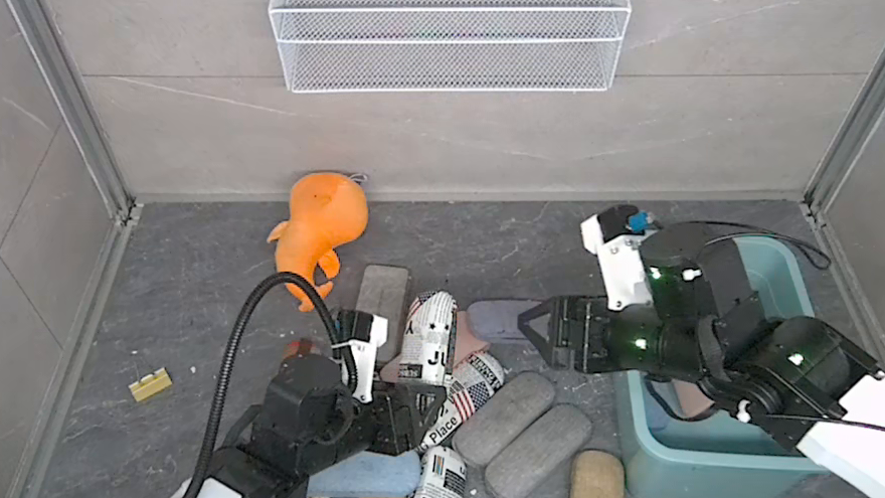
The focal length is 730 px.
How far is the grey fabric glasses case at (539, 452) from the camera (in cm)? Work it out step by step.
Real size ≈ 16.2 cm
Endpoints: (493, 493), (585, 412)
Size in pixels = √((585 − 493)² + (493 − 412)²) = 123 px
Depth = focal length × real size / size in pixels = 730 × 16.2 / 123 = 96.1 cm
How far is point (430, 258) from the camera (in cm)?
115.5
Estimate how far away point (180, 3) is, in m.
0.999
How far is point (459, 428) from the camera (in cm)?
93.1
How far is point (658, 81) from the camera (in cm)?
109.3
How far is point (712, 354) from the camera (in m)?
0.530
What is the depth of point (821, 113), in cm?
114.7
